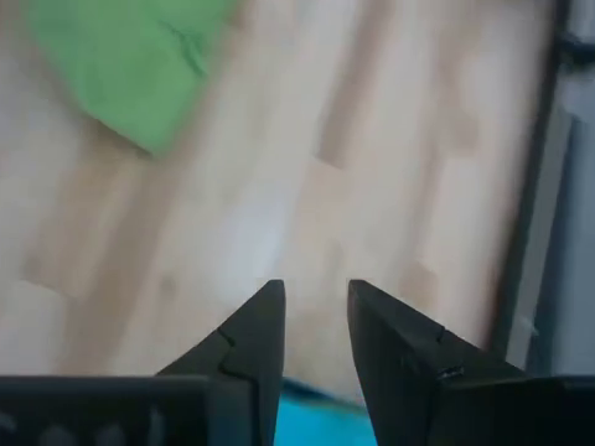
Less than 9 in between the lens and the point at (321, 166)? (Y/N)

N

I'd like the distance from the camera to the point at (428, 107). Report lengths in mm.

415 mm, roughly.

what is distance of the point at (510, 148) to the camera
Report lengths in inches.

Its depth is about 17.4 in.

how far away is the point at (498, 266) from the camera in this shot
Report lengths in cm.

The camera is 41.6 cm from the point at (498, 266).

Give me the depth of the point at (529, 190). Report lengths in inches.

Close to 17.0 in.

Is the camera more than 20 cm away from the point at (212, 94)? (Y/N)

Y

